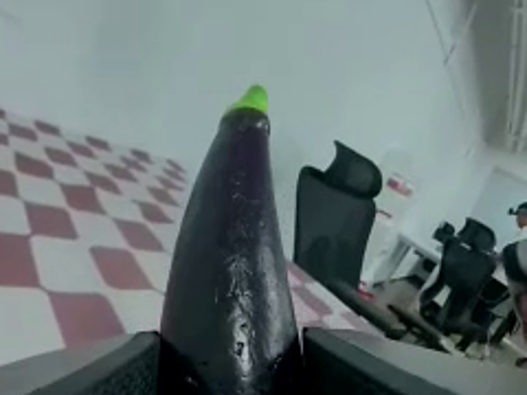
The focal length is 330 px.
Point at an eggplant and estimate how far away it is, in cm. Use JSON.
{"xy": [229, 389], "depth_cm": 9.1}
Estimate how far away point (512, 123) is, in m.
2.919
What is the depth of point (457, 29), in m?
1.722
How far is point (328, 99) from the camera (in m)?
1.310
